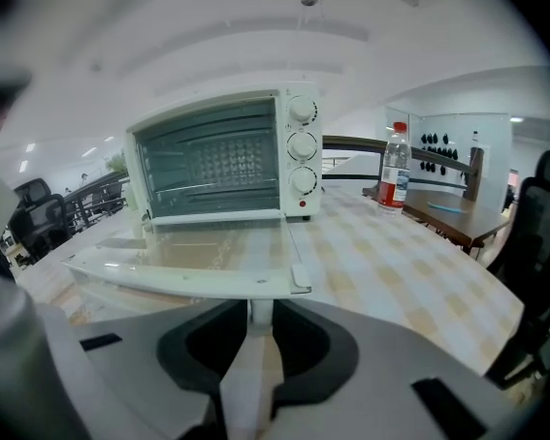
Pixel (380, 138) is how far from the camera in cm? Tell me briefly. Pixel (380, 138) appears at a camera distance of 292.7 centimeters.
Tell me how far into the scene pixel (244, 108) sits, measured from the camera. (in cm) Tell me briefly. The distance from the camera to pixel (244, 108) is 24.5 centimeters.
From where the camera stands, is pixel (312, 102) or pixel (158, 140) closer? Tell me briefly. In the comparison between pixel (312, 102) and pixel (158, 140), the closer to the camera is pixel (312, 102).
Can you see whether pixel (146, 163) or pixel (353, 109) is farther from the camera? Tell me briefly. For pixel (146, 163) versus pixel (353, 109), the deeper object is pixel (353, 109).
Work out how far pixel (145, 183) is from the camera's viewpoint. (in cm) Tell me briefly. The camera is separated from pixel (145, 183) by 27.4 centimeters.
